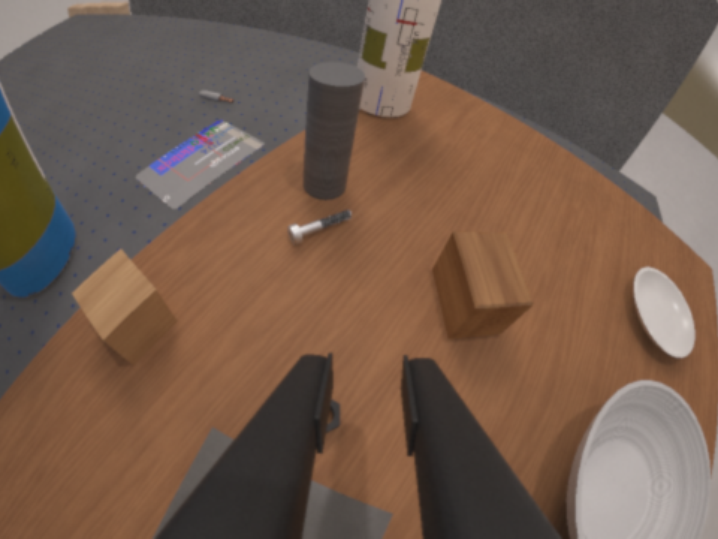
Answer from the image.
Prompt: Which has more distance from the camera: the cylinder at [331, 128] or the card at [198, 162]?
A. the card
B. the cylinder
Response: A

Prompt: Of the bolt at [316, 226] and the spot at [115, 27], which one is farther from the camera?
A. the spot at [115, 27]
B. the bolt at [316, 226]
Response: A

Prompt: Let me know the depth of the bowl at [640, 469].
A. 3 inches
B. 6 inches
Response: B

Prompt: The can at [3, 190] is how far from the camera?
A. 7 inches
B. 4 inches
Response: B

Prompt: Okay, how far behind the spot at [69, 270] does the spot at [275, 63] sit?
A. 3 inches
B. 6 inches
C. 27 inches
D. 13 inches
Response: B

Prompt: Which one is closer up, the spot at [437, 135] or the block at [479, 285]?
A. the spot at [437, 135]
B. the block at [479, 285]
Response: B

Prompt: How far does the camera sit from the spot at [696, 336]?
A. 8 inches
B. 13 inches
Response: A

